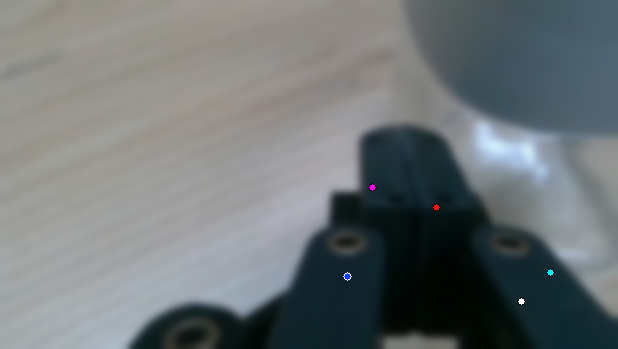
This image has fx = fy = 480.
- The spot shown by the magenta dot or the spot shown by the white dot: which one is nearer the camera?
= spot shown by the white dot
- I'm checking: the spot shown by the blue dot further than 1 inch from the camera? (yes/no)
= Yes
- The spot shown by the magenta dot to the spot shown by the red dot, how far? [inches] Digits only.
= 0.5
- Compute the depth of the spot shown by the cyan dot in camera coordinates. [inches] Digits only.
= 2.5
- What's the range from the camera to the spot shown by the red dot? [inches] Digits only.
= 3.1
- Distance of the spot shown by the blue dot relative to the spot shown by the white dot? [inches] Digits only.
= 0.9
